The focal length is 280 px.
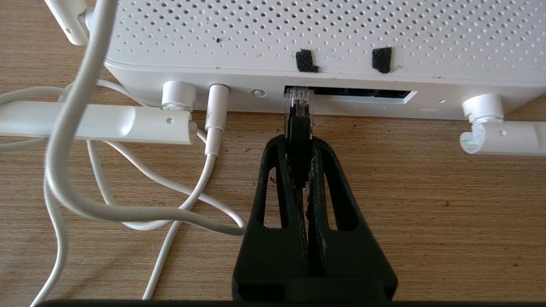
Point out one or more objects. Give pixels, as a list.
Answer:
- ethernet cable [299, 128]

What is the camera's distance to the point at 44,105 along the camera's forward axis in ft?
0.368

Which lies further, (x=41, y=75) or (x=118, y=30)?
(x=41, y=75)

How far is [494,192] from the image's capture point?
0.136m

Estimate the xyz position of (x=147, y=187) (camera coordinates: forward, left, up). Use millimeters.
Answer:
(136, 61, -15)

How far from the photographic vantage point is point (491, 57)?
4.35 inches

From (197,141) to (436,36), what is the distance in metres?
0.117

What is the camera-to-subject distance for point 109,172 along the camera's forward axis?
0.139 metres

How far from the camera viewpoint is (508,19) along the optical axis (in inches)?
4.52

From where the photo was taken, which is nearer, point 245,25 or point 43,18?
point 245,25

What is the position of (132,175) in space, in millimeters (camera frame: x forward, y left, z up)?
(138, 70, -9)

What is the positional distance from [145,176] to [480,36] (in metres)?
0.161

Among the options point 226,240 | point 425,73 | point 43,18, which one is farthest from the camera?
point 43,18

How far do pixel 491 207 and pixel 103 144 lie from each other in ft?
0.645

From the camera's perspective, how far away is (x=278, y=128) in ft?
0.478

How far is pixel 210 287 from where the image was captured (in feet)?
0.406

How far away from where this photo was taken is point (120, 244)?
12.9 centimetres

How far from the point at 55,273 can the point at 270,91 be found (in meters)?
0.115
